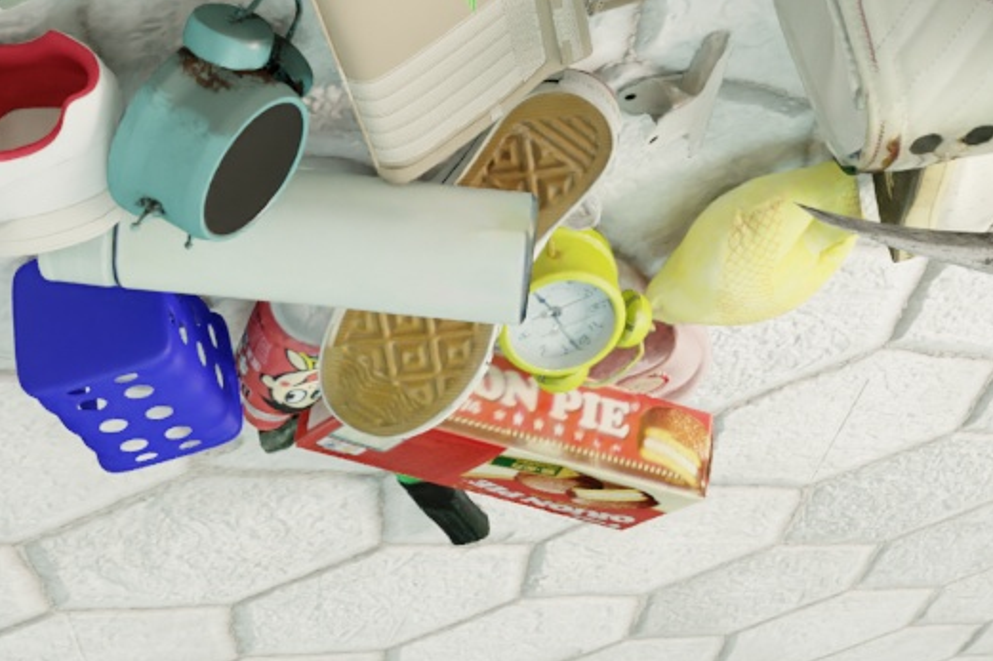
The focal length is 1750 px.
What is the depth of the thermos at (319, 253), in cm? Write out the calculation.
Opposite edges: (38, 256), (524, 303)
True size across the line of sight ≈ 23.4 cm
Apparent size = √((524 - 38)² + (303 - 256)²) = 488 px
Depth = focal length · true size / apparent size = 1750 · 23.4 / 488 = 83.9 cm
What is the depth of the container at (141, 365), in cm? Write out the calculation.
Opposite edges: (15, 365), (235, 365)
True size across the line of sight ≈ 11.9 cm
Apparent size = 235 - 15 = 220 px
Depth = focal length · true size / apparent size = 1750 · 11.9 / 220 = 94.7 cm
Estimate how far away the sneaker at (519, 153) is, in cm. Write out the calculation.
Opposite edges: (608, 89), (337, 421)
True size across the line of sight ≈ 22.8 cm
Apparent size = √((608 - 337)² + (421 - 89)²) = 429 px
Depth = focal length · true size / apparent size = 1750 · 22.8 / 429 = 93.0 cm
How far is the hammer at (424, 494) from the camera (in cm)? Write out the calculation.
Opposite edges: (270, 428), (487, 535)
True size across the line of sight ≈ 17.5 cm
Apparent size = √((487 - 270)² + (535 - 428)²) = 242 px
Depth = focal length · true size / apparent size = 1750 · 17.5 / 242 = 126.5 cm
